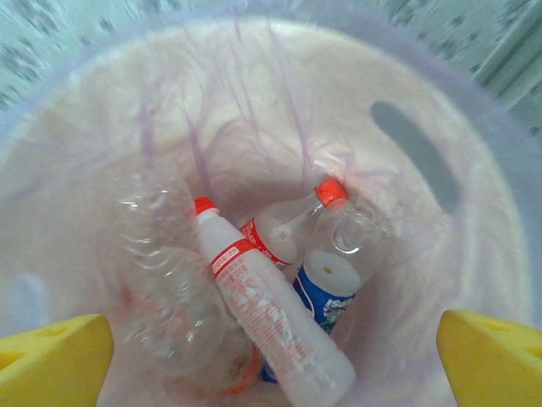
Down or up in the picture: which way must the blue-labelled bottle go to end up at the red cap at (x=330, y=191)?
up
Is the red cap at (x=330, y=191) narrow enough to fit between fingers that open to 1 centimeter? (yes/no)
no
